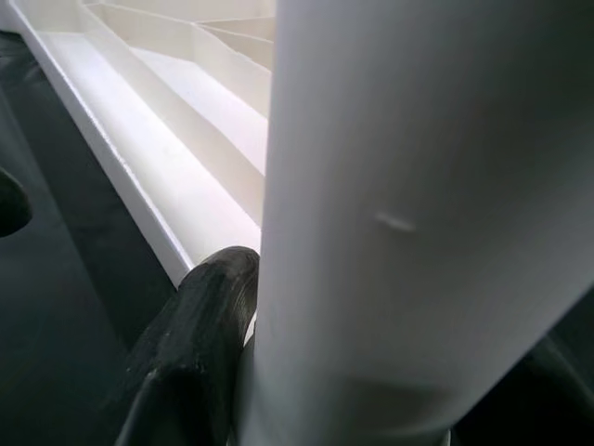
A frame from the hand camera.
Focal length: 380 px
I'd like the distance from the camera to pixel (183, 341). [inches]
=> Around 2.3 inches.
So is pixel (187, 171) further from the camera than 20 inches, would you say?
=> No.
So how far away from us is pixel (460, 56) in this picture? [inches]
=> Around 1.6 inches.
Depth estimate for pixel (152, 140), please. [inches]
=> Around 9.0 inches.
From pixel (183, 341), how far is pixel (187, 171)? [inches]
=> Around 6.6 inches.
